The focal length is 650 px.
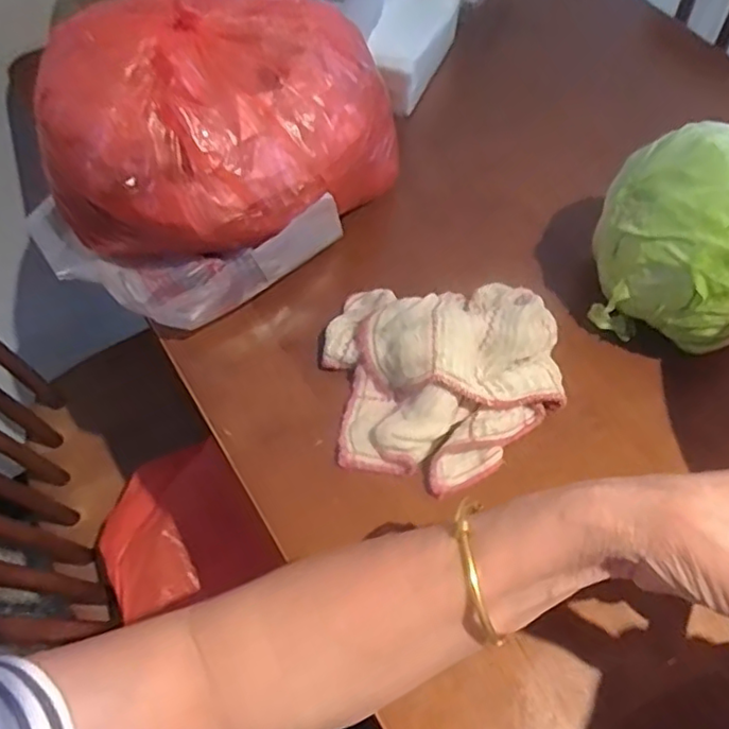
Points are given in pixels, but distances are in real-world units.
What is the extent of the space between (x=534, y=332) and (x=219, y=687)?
0.258 meters

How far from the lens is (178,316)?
43.0cm

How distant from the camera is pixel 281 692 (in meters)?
0.295

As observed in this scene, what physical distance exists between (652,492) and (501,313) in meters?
0.190

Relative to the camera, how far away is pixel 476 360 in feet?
1.354

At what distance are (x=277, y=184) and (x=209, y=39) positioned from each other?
0.298 ft

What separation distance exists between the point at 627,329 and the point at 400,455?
0.596 ft

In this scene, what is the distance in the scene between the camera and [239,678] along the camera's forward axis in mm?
296

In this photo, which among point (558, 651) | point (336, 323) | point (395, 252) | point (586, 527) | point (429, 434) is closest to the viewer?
point (586, 527)

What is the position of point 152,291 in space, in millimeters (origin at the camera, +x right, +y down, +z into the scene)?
(-143, -50, 455)

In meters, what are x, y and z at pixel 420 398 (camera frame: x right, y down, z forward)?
(0.034, 0.021, 0.395)

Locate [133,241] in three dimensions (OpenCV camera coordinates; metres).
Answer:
(-0.158, -0.085, 0.461)

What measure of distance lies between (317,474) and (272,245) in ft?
0.493

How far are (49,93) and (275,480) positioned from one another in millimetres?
273

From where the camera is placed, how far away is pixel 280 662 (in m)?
0.295

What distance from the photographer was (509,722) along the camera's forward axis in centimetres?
32.5

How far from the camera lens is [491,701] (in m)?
0.330

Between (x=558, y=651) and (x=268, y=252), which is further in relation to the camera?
(x=268, y=252)

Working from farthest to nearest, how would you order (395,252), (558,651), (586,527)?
(395,252), (558,651), (586,527)

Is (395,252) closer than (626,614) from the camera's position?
No

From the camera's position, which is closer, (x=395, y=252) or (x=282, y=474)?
(x=282, y=474)

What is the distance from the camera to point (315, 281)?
49.2 centimetres

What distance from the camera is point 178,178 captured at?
40.0 centimetres
